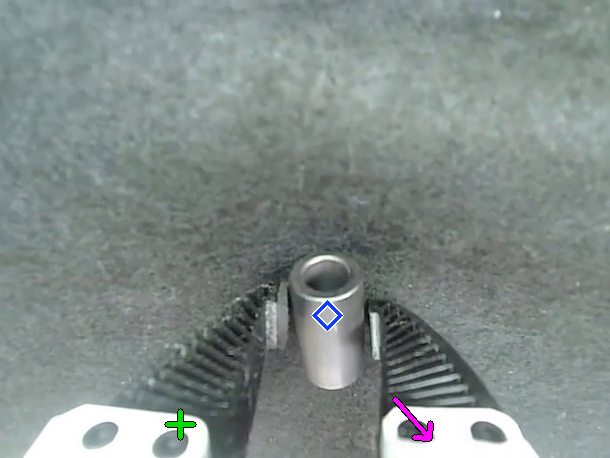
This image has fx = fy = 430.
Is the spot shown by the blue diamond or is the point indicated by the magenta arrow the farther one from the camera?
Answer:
The spot shown by the blue diamond.
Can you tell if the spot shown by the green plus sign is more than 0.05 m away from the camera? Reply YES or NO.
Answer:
YES.
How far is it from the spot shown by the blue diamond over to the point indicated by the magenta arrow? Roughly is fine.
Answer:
0.05 m.
